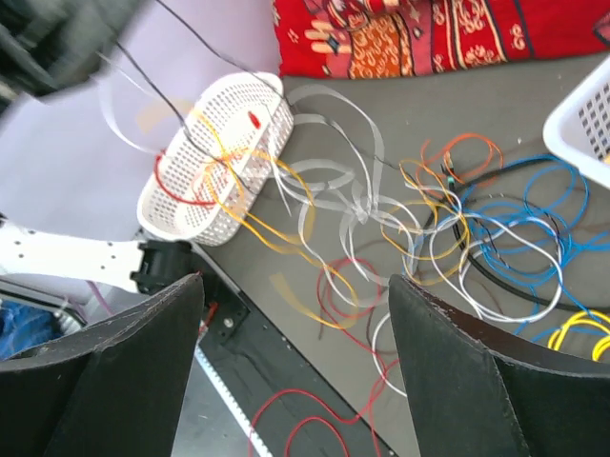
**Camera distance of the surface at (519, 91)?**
roughly 51.5 centimetres

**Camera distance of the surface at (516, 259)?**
roughly 42.4 centimetres

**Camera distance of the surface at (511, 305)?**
roughly 40.8 centimetres

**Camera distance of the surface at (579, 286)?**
roughly 38.5 centimetres

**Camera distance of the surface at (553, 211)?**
roughly 42.7 centimetres

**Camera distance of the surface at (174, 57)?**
roughly 73.5 centimetres

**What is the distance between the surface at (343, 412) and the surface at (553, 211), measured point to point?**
roughly 34.3 centimetres

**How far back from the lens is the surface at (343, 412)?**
roughly 45.3 centimetres

